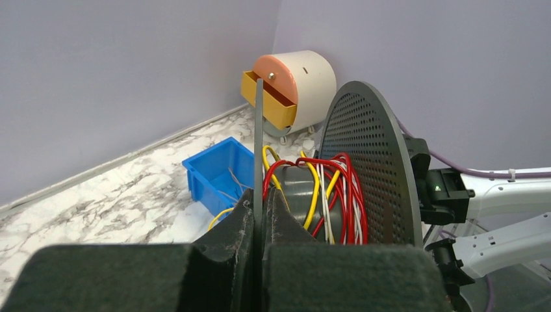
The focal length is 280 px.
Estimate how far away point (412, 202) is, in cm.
11.5
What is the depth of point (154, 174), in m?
0.748
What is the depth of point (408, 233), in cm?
11.5
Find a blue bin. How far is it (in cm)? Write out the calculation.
Pixel: (234, 156)
Endpoints: (208, 148), (233, 197)
Size in pixels = √((233 - 208)² + (197 - 148)²) = 55 px
Real size ≈ 14.4 cm
Depth = focal length × real size / size in pixels = 280 × 14.4 / 55 = 73.3 cm
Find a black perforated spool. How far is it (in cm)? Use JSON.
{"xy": [362, 133], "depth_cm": 16.2}
